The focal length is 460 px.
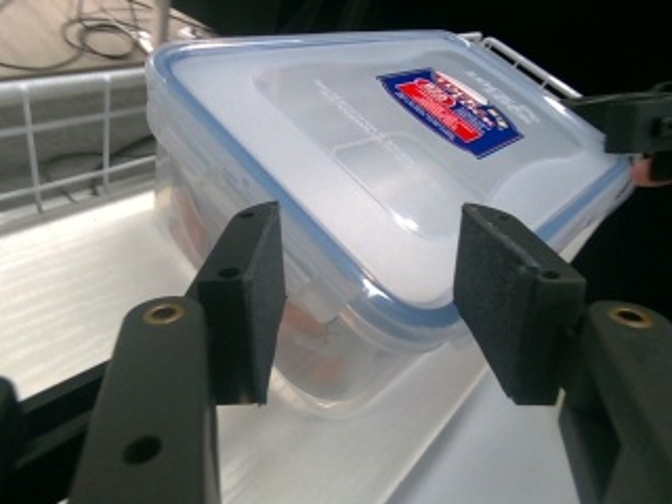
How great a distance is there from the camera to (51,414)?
0.216 ft

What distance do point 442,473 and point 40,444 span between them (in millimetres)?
362

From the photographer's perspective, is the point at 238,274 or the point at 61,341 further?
the point at 61,341

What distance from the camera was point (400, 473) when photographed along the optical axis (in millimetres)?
349

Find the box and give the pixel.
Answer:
(368, 158)

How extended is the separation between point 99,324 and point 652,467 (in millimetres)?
371

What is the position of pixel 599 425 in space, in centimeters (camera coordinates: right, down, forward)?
(4.0, 2.7, 6.9)

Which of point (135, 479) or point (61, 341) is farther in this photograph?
point (61, 341)

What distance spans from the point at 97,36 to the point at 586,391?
79.29 inches

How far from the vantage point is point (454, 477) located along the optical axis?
1.205 feet

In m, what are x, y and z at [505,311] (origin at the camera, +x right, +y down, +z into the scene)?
(0.033, 0.012, 0.088)

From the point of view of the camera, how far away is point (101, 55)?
1.596 meters

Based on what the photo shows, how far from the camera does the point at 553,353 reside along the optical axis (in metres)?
0.080

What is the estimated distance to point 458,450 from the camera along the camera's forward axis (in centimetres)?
38.3

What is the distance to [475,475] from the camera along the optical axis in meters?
0.375

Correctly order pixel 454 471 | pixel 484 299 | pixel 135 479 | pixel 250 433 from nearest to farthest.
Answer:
pixel 135 479 → pixel 484 299 → pixel 250 433 → pixel 454 471

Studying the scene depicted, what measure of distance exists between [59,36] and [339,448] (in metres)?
1.826

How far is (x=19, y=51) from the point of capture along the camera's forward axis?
1.462 metres
